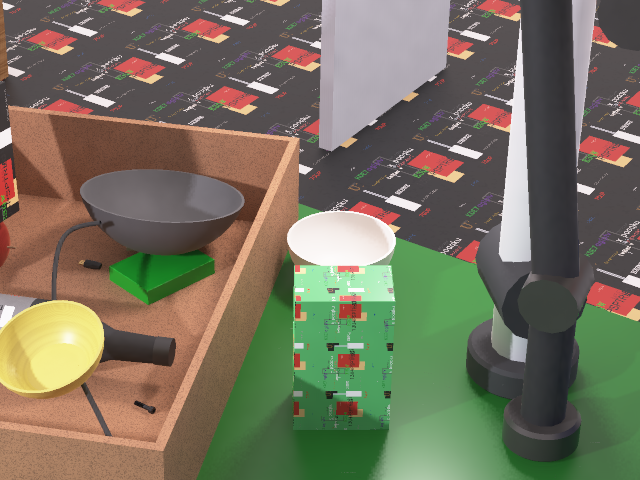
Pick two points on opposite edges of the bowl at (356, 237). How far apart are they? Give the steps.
Actual span: about 12.4 cm
Edge pixels: (287, 237), (395, 238)
Span in pixels = sqrt((395 - 287)^2 + (238 - 237)^2) = 108 px
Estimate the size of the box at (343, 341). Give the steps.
Actual span: about 17.0 cm
Edge pixels: (342, 429), (344, 265)
Span in pixels = sqrt((344 - 342)^2 + (429 - 265)^2) = 164 px
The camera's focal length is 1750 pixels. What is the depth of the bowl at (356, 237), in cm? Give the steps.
Depth = focal length * actual span / span in pixels = 1750 * 12.4 / 108 = 200.9 cm
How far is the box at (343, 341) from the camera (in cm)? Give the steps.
Depth = focal length * actual span / span in pixels = 1750 * 17.0 / 164 = 181.4 cm
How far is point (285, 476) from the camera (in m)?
1.720
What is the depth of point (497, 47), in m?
4.393
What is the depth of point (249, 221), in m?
2.124
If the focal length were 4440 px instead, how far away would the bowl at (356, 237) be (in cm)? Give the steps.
Depth = focal length * actual span / span in pixels = 4440 * 12.4 / 108 = 509.8 cm
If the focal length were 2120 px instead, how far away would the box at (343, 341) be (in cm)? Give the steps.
Depth = focal length * actual span / span in pixels = 2120 * 17.0 / 164 = 219.8 cm
